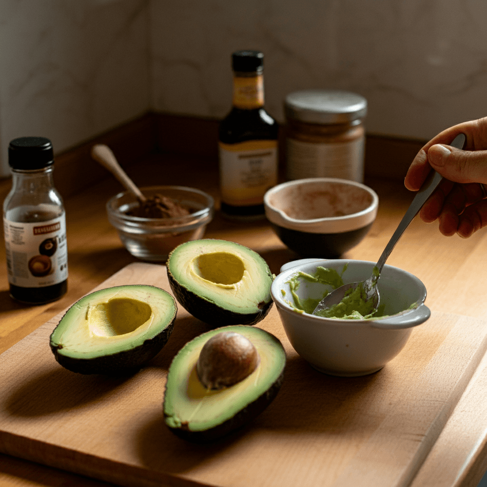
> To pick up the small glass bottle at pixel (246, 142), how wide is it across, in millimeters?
Roughly 60 millimeters
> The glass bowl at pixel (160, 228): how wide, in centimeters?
Roughly 9 centimeters
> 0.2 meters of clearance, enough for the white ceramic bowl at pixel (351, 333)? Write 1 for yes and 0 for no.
1
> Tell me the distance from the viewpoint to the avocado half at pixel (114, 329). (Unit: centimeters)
Roughly 77 centimeters
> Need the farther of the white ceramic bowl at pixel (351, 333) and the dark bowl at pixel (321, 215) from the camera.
The dark bowl
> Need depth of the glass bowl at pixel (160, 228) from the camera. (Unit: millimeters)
Roughly 949 millimeters
